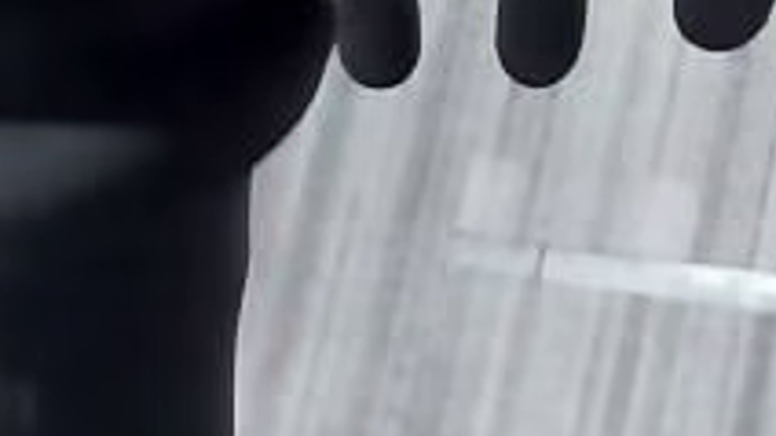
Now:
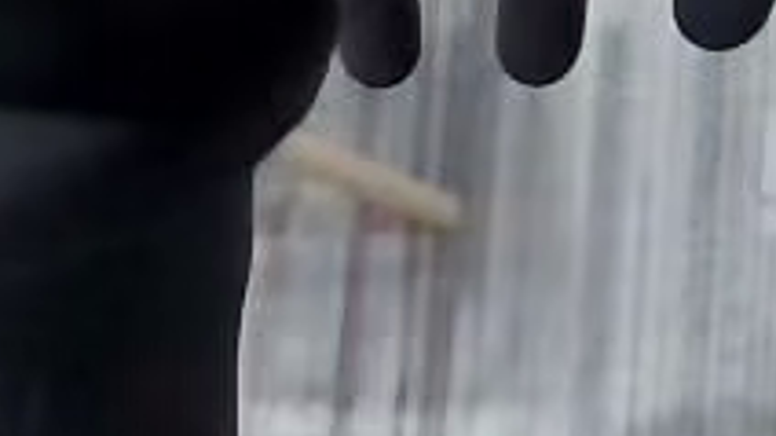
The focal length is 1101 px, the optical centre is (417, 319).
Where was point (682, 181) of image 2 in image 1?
[385, 203]
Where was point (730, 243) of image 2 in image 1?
[417, 269]
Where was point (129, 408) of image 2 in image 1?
on the gripper
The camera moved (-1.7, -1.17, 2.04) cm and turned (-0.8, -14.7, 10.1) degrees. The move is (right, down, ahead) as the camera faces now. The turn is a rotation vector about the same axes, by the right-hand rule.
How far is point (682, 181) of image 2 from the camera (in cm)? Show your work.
Same point in image 1: (385, 203)
Lens distortion: small
Without the rotation = (385, 203) rotated by (0.8, 14.7, -10.1) degrees = (648, 167)
Shift in x = 648 - 682 = -34 px
Pixels from centre = 648 - 417 = 231 px
Depth = (focal length · move right - pixels from centre · move ahead) / shift = (1101 · (-1.7) - 231 · 2.04) / (-34) = (-1871.7 - 471.24) / (-34) = -2342.94 / (-34) = 68.9 cm
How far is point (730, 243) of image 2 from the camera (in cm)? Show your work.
Same point in image 1: (417, 269)
Lens distortion: small
Without the rotation = (417, 269) rotated by (0.8, 14.7, -10.1) degrees = (694, 227)
Shift in x = 694 - 730 = -36 px
Pixels from centre = 694 - 417 = 277 px
Depth = (focal length · move right - pixels from centre · move ahead) / shift = (1101 · (-1.7) - 277 · 2.04) / (-36) = (-1871.7 - 565.08) / (-36) = -2436.78 / (-36) = 67.7 cm
